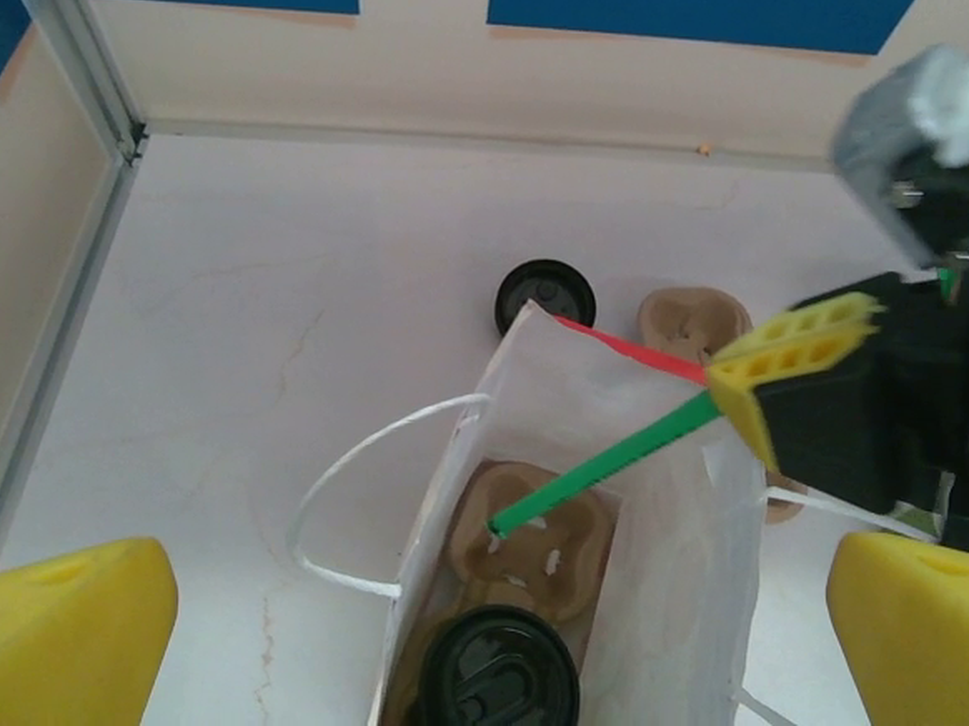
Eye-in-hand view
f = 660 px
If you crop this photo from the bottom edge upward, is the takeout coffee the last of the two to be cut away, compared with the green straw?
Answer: no
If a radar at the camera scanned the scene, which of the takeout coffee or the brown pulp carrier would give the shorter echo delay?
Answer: the takeout coffee
